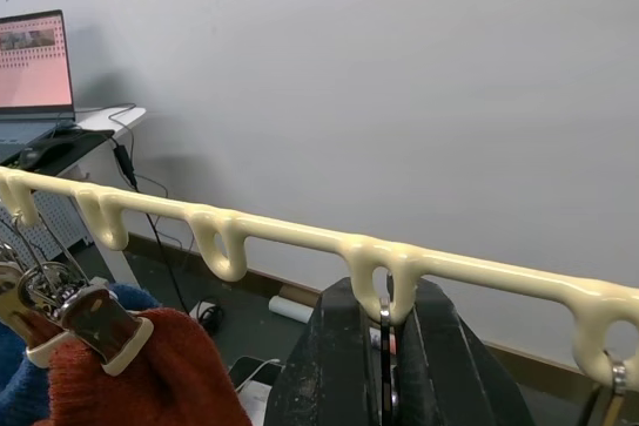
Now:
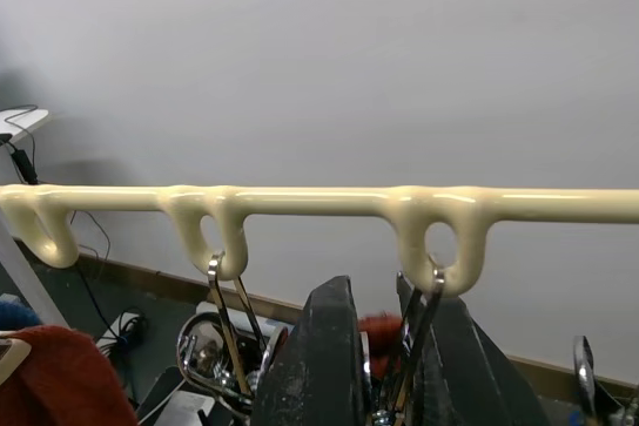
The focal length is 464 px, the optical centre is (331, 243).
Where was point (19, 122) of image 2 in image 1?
[120, 119]
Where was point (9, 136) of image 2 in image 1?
[112, 132]
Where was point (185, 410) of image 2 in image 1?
[255, 399]
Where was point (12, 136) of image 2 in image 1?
[114, 132]
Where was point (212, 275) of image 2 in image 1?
moved
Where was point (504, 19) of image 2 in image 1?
[612, 19]
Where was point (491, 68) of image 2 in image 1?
[593, 72]
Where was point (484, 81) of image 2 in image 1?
[584, 85]
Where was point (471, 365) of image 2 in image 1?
on the gripper
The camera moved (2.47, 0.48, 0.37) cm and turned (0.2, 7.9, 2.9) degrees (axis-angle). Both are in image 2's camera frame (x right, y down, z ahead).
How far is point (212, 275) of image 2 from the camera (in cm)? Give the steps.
Match in image 1: it moved, so can't triangulate
Estimated depth ≈ 9.1 cm
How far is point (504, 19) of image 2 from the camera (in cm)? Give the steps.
Match in image 1: (612, 19)
Lens distortion: too large to triangulate
Estimated depth ≈ 58.2 cm
